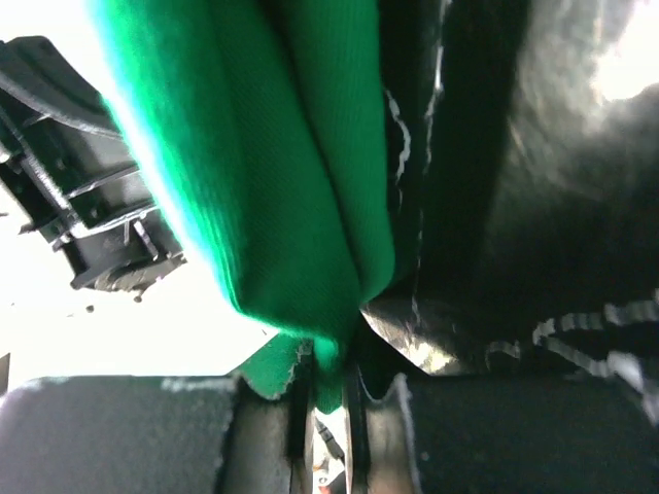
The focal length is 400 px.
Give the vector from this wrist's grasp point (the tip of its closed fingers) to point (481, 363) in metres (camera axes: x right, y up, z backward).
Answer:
(0.033, -0.004, 0.065)

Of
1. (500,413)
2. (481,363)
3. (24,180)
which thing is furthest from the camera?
(24,180)

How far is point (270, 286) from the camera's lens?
0.08m

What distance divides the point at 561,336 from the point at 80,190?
0.768 ft

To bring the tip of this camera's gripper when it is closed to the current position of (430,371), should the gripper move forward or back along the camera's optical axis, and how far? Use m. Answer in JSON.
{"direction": "back", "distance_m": 0.036}

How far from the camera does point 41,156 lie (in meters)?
0.20

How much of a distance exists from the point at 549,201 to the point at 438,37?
0.94 inches

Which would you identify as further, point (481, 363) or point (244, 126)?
point (481, 363)

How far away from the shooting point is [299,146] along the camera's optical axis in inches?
2.63

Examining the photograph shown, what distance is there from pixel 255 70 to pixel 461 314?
5.8 centimetres

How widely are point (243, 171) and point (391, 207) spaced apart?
3.2 centimetres

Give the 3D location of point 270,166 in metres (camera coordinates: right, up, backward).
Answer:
(-0.010, 0.014, -0.066)

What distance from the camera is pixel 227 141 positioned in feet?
0.20

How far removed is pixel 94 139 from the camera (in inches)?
8.11

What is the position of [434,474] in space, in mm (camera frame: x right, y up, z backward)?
(8, -17, -31)

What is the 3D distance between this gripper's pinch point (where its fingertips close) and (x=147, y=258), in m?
0.34

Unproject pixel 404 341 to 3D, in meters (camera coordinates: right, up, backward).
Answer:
(0.021, -0.027, -0.120)

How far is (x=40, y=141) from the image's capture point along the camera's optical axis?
7.97 inches

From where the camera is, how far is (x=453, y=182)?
0.06m

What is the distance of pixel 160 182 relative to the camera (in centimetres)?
6.5

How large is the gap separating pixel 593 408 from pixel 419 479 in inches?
0.61

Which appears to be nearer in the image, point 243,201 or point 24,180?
point 243,201

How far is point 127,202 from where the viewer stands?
0.739ft

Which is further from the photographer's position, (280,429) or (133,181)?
(133,181)

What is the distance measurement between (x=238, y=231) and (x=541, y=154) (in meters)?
0.05

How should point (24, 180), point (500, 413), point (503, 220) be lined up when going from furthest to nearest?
point (24, 180)
point (503, 220)
point (500, 413)

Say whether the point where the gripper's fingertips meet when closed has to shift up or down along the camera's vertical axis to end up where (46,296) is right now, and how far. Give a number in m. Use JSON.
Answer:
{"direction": "down", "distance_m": 0.028}
